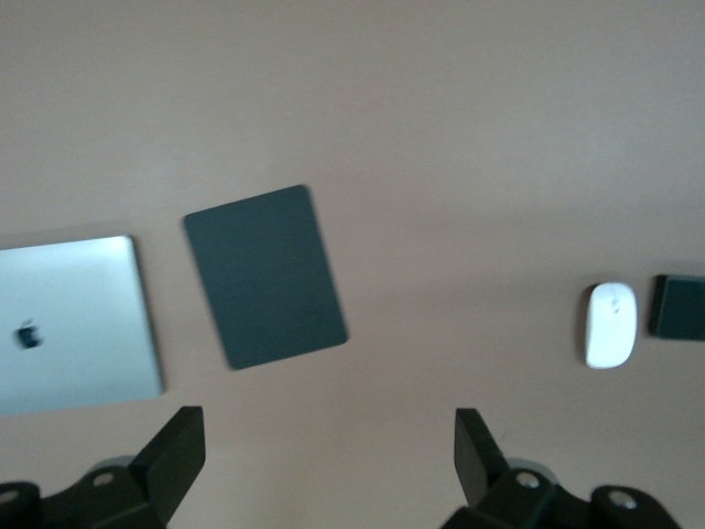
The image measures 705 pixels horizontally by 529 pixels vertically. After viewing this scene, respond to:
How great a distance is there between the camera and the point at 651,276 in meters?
0.554

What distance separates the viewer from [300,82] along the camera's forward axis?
1.643 feet

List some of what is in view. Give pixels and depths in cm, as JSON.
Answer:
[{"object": "mouse", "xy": [611, 324], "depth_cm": 53.7}, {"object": "phone", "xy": [679, 306], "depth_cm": 55.1}]

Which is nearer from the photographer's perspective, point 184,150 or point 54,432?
point 184,150

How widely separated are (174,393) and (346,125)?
40.7 cm

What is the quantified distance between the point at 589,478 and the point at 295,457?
41.3 cm

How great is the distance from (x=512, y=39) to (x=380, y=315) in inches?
14.52

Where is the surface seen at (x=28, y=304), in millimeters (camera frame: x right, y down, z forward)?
(-407, 44, 525)

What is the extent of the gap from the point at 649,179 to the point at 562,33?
21.0 centimetres

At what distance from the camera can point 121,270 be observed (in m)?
0.519

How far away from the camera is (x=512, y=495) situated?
99mm

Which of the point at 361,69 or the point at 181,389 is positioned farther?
the point at 181,389

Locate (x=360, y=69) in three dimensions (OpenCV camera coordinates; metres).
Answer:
(0.006, -0.235, 0.501)

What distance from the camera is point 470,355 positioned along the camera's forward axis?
0.561m

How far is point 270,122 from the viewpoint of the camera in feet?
1.663

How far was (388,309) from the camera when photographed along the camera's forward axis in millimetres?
547

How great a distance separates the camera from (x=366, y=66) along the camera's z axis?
501 millimetres
